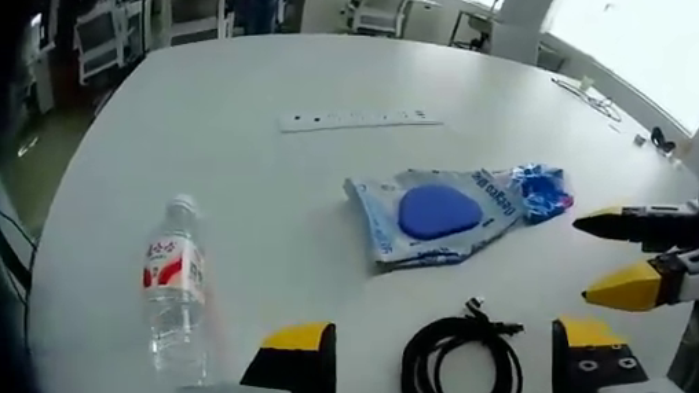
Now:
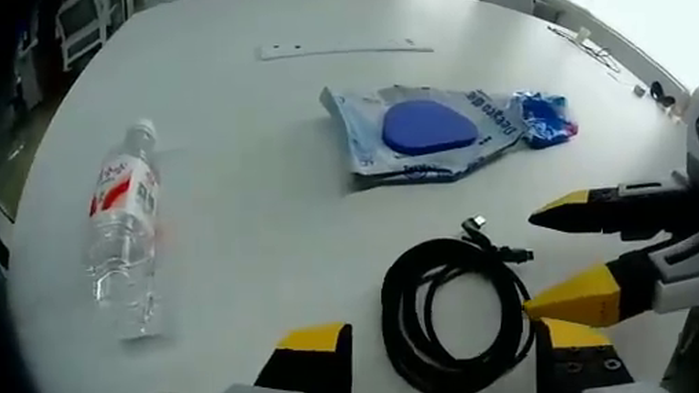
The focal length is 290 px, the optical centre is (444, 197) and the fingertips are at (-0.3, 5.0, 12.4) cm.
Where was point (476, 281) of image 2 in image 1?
[477, 347]
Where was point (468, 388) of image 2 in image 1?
out of view
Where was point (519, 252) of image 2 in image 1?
[511, 326]
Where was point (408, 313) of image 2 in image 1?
[421, 374]
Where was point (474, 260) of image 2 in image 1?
[475, 331]
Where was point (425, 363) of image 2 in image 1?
out of view
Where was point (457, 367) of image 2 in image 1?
out of view
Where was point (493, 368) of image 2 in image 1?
out of view
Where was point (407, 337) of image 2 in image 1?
out of view
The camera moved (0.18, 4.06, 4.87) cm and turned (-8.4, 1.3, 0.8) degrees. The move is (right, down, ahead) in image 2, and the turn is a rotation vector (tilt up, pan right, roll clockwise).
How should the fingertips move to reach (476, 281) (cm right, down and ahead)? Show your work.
In image 1: (477, 347)
Lens distortion: too large to triangulate
Depth by eye ≈ 21.0 cm
Right of the camera ≈ 2.4 cm
Down from the camera ≈ 6.3 cm
From the fingertips = (right, down, depth) − fingertips = (2.4, 6.3, 21.0) − (-0.3, 5.0, 12.4) = (2.7, 1.3, 8.6) cm
Between the fingers? no
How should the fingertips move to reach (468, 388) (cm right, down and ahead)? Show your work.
In image 1: out of view, so can't triangulate
Depth by eye ≈ 15.0 cm
Right of the camera ≈ 1.5 cm
Down from the camera ≈ 11.7 cm
From the fingertips = (right, down, depth) − fingertips = (1.5, 11.7, 15.0) − (-0.3, 5.0, 12.4) = (1.8, 6.7, 2.6) cm
Between the fingers? no
